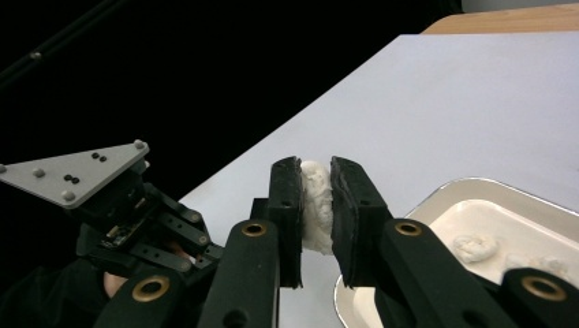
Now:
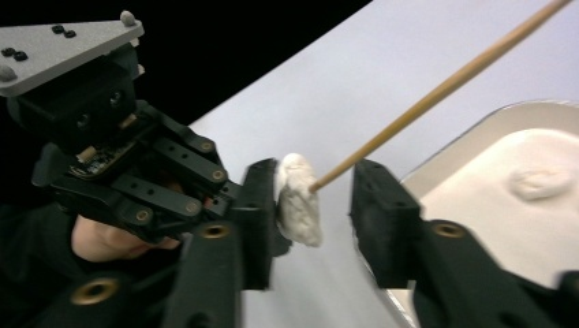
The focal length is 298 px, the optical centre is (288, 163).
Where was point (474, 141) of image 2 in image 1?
[427, 211]
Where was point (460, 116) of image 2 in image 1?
[420, 185]
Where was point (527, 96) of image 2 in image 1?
[470, 168]
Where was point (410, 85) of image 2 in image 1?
[381, 154]
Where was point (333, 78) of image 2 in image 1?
[320, 145]
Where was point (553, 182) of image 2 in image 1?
[480, 249]
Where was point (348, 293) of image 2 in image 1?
out of view
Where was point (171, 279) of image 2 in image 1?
on the gripper
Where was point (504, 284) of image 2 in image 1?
on the gripper
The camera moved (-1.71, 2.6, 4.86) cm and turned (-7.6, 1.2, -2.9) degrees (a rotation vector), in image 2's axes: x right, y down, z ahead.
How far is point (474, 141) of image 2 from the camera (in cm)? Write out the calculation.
Match in image 1: (427, 211)
Lens distortion: small
Without the rotation = (427, 211) rotated by (7.6, -1.2, 2.9) degrees = (416, 177)
Shift in x = 416 − 474 = -58 px
Pixels from centre = 416 − 288 = 128 px
Depth = (focal length × move right − pixels from centre × move ahead) / shift = (298 × (-1.71) − 128 × 4.86) / (-58) = (-509.58 − 622.08) / (-58) = -1131.66 / (-58) = 19.5 cm
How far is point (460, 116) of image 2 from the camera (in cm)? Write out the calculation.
Match in image 1: (420, 185)
Lens distortion: small
Without the rotation = (420, 185) rotated by (7.6, -1.2, 2.9) degrees = (412, 152)
Shift in x = 412 − 460 = -48 px
Pixels from centre = 412 − 288 = 124 px
Depth = (focal length × move right − pixels from centre × move ahead) / shift = (298 × (-1.71) − 124 × 4.86) / (-48) = (-509.58 − 602.64) / (-48) = -1112.22 / (-48) = 23.2 cm
